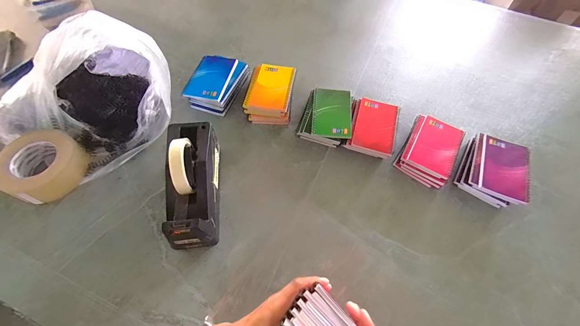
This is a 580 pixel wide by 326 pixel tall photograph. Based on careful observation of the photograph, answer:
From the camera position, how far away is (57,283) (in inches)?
17.20

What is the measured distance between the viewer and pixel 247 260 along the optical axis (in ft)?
1.477

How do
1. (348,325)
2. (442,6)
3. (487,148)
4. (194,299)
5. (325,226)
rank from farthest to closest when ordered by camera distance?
(442,6) > (487,148) > (325,226) > (194,299) > (348,325)

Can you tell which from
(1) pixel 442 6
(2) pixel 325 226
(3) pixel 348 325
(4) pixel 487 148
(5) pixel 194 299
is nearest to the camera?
(3) pixel 348 325

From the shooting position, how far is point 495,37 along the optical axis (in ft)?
2.708

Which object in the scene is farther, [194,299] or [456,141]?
[456,141]

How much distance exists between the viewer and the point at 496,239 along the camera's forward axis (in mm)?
479

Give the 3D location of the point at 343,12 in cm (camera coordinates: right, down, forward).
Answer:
(17.2, -48.8, 86.6)

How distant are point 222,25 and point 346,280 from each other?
78.0 cm

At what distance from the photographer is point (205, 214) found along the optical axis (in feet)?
1.384

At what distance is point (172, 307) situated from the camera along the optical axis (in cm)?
41.5

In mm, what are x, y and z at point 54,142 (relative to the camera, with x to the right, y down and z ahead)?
(-468, -41, 531)

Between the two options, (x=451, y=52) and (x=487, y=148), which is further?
(x=451, y=52)

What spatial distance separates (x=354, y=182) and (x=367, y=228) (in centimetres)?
9.4

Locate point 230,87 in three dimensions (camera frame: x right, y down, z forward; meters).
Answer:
(-0.135, -0.171, 0.607)

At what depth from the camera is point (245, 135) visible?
0.586 metres

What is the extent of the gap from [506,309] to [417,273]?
0.138 m

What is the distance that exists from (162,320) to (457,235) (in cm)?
51.3

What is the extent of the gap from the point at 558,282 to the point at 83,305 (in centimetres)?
77.6

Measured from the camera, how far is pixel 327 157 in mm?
559

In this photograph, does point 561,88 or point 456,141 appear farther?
point 561,88

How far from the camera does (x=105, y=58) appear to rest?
57.7cm

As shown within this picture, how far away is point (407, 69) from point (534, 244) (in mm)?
476
